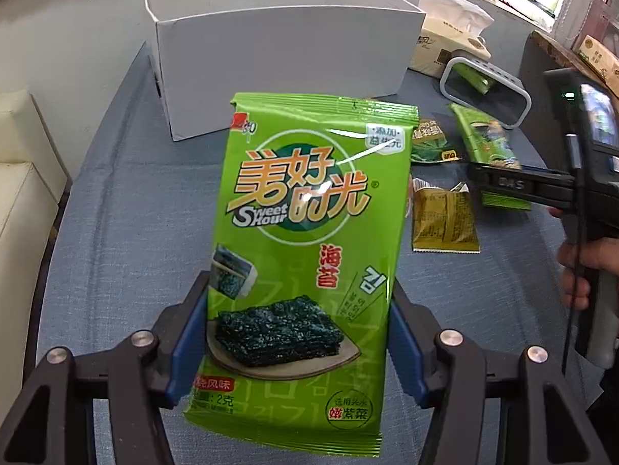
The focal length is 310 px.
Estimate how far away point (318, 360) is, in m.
0.098
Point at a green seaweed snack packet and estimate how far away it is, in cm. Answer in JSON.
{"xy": [431, 147], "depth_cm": 29.7}
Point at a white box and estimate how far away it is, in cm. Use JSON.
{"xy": [239, 28], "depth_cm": 22.1}
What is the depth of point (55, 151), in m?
0.684
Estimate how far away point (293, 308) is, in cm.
10.3
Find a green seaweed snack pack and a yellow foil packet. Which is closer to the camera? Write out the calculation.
Green seaweed snack pack: pixel (312, 198), depth ≈ 11.0 cm
Yellow foil packet: pixel (442, 213), depth ≈ 24.1 cm
Comparison: 11.0 < 24.1
Answer: green seaweed snack pack
